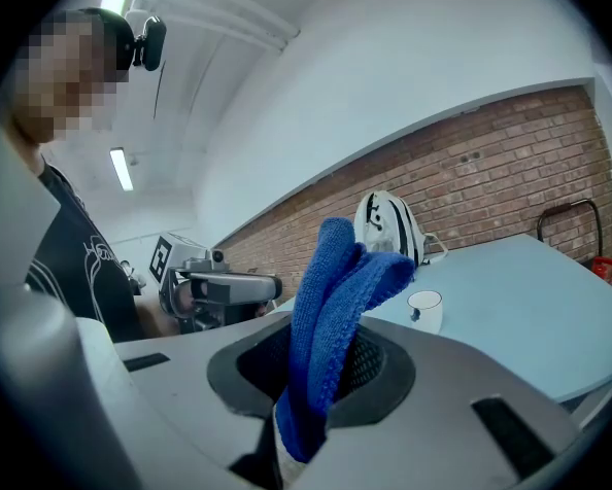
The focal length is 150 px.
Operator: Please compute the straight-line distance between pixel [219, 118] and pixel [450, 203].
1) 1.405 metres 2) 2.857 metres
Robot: 2)
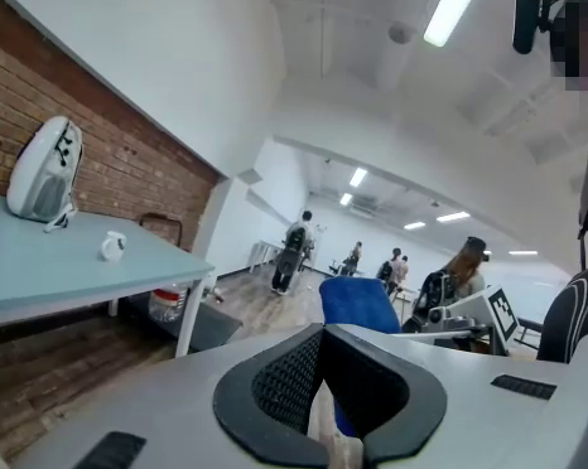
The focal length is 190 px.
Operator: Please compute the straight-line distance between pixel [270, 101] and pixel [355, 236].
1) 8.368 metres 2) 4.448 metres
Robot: 2)
